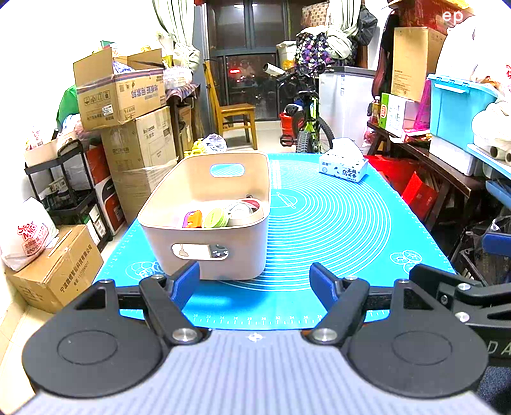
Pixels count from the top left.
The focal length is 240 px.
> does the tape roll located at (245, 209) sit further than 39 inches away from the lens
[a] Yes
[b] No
[b] No
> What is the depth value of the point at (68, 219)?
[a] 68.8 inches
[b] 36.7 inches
[b] 36.7 inches
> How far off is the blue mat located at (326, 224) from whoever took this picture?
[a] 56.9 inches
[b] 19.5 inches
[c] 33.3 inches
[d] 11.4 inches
[b] 19.5 inches
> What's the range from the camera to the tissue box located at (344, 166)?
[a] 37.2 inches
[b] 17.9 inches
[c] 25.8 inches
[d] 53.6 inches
[c] 25.8 inches
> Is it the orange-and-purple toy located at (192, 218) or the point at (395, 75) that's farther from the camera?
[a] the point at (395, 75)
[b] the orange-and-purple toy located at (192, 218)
[a] the point at (395, 75)
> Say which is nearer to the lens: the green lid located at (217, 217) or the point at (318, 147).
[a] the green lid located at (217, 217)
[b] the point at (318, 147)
[a] the green lid located at (217, 217)
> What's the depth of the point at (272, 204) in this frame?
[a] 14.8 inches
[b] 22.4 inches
[b] 22.4 inches
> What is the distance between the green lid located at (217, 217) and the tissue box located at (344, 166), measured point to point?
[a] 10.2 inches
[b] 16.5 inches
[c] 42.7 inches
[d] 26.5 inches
[b] 16.5 inches
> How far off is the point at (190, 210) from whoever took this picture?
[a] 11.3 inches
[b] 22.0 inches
[b] 22.0 inches
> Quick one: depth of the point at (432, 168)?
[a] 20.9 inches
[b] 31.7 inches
[b] 31.7 inches
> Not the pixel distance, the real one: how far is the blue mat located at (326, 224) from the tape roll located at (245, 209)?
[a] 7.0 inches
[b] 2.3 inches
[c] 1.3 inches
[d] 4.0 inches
[a] 7.0 inches
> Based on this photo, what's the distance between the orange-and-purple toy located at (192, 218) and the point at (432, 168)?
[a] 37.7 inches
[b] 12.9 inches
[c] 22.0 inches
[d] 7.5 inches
[a] 37.7 inches
